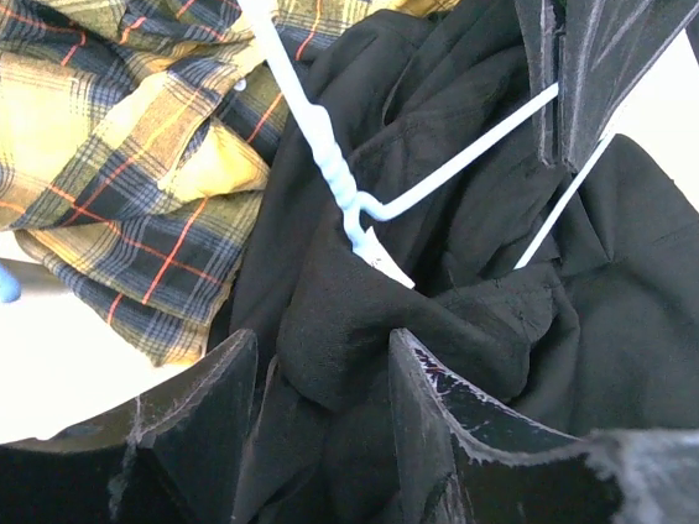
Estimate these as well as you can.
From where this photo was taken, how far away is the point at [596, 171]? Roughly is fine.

30 centimetres

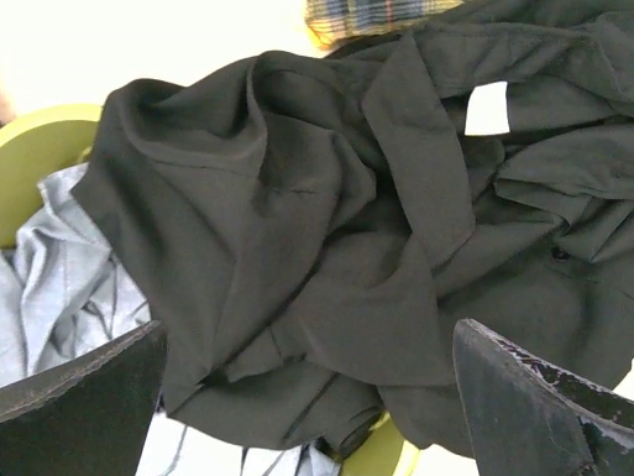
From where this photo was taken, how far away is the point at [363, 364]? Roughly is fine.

23 centimetres

